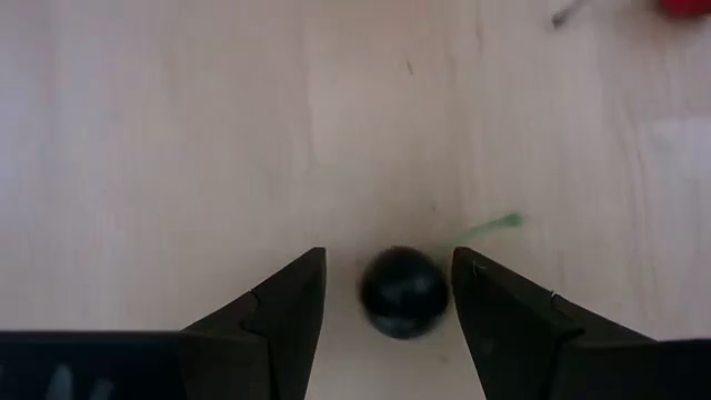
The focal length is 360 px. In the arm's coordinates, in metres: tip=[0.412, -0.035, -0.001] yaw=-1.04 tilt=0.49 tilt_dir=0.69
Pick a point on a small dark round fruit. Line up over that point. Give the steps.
Small dark round fruit: at (406, 291)
Going straight down, the gripper lands at: (391, 267)
Gap right in the picture ≈ 0.004 m
Gap up in the picture ≈ -0.006 m
Picture right, in the arm's axes = (cos(yaw), sin(yaw)) = (cos(-1.04), sin(-1.04)) = (0.506, -0.862)
Picture up, in the arm's axes = (-sin(yaw), cos(yaw)) = (0.862, 0.506)
Move = gap right * picture right + gap up * picture up = 0.004 * (0.506, -0.862) + (-0.006) * (0.862, 0.506) = (-0.003, -0.006) m
Target = tip + move = (0.412, -0.035) + (-0.003, -0.006) = (0.409, -0.041) m
Length of the move = sqrt((-0.003)^2 + (-0.006)^2) = 0.007 m
Lined up before the move (within 0.02 m)? 0.007 < 0.02, so yes
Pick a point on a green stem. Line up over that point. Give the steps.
Green stem: at (489, 229)
Going straight down, the gripper lands at: (391, 267)
Gap right in the picture ≈ 0.031 m
Gap up in the picture ≈ 0.012 m
Picture right, in the arm's axes = (cos(yaw), sin(yaw)) = (cos(-1.04), sin(-1.04)) = (0.506, -0.862)
Picture up, in the arm's axes = (-sin(yaw), cos(yaw)) = (0.862, 0.506)
Move = gap right * picture right + gap up * picture up = 0.031 * (0.506, -0.862) + 0.012 * (0.862, 0.506) = (0.026, -0.021) m
Target = tip + move = (0.412, -0.035) + (0.026, -0.021) = (0.438, -0.056) m
Length of the move = sqrt(0.026^2 + (-0.021)^2) = 0.033 m
Lined up before the move (within 0.02 m)? 0.033 >= 0.02, so no
